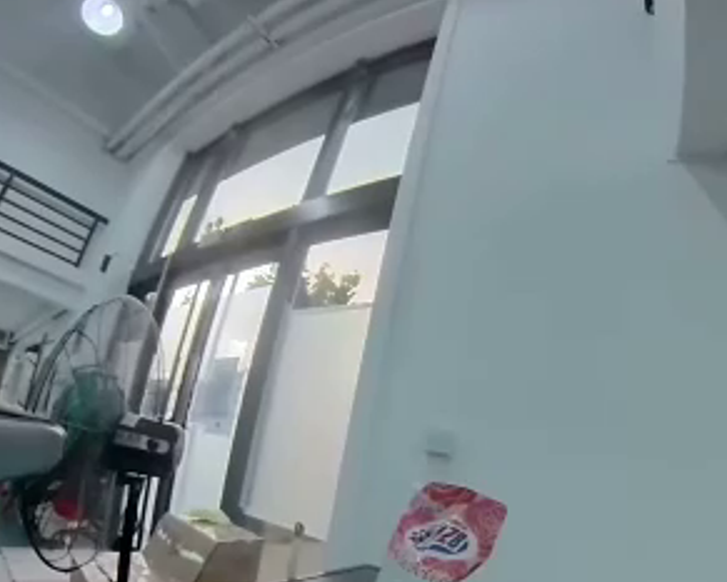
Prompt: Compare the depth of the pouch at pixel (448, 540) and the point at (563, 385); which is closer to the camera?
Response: The pouch at pixel (448, 540)

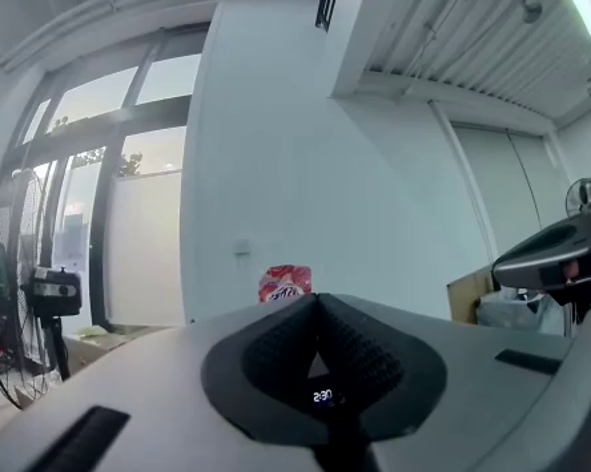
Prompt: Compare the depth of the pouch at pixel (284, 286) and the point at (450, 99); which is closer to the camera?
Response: The pouch at pixel (284, 286)

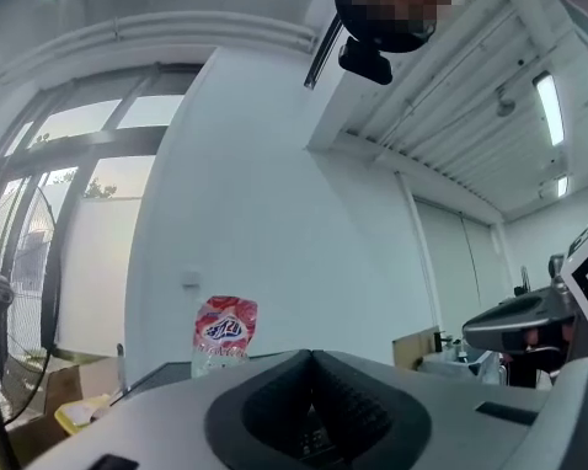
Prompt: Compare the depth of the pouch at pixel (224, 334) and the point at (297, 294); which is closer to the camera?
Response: The pouch at pixel (224, 334)

